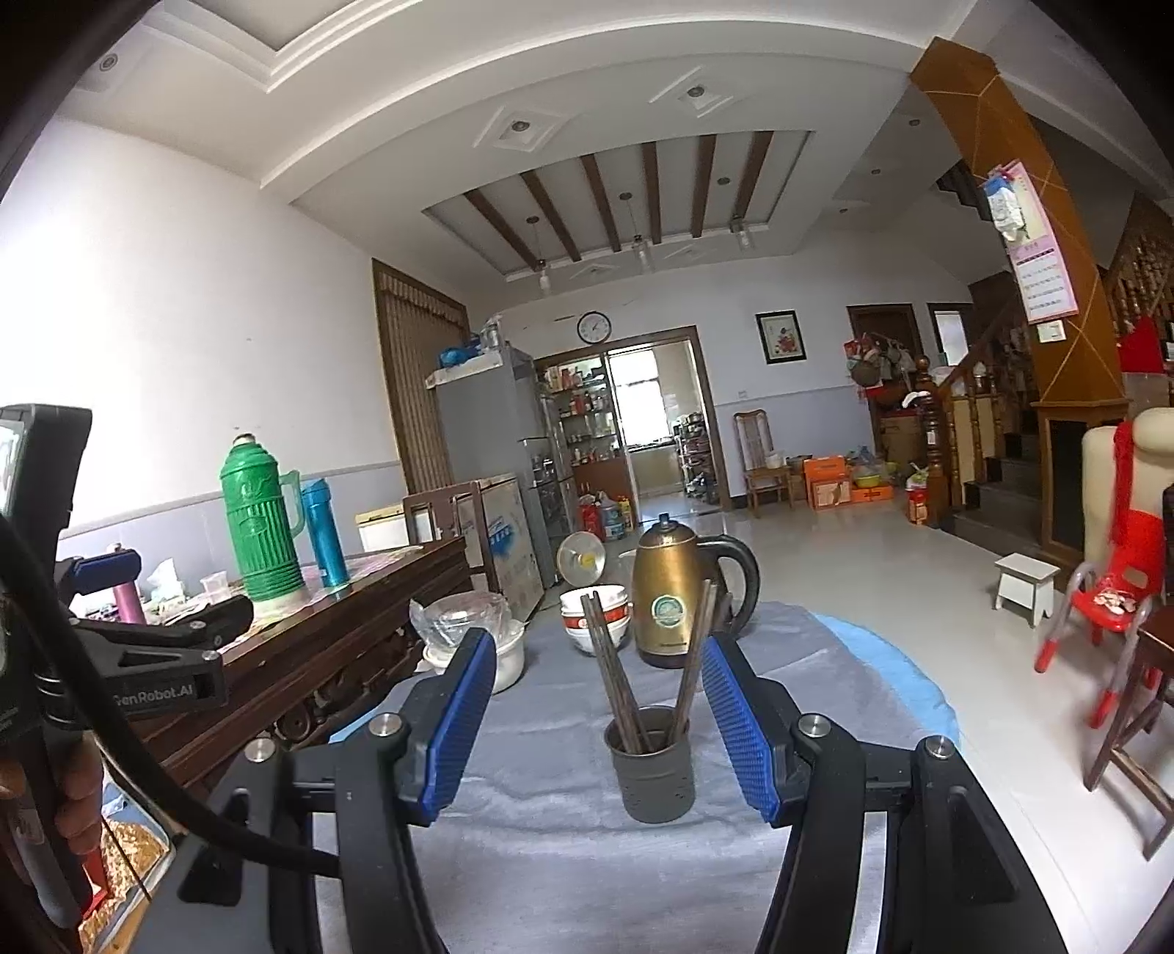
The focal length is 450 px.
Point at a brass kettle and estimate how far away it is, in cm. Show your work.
Location: (674, 561)
Endpoints: (663, 667), (710, 537)
Apparent size = sqrt((710 - 663)^2 + (667 - 537)^2) = 138 px
Physical size ≈ 22.0 cm
Distance = focal length * physical size / apparent size = 450 * 22.0 / 138 = 71.7 cm
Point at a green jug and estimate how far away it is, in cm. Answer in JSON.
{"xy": [263, 534], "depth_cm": 65.8}
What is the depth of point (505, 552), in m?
2.55
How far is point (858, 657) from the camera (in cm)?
54.3
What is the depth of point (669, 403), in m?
4.96
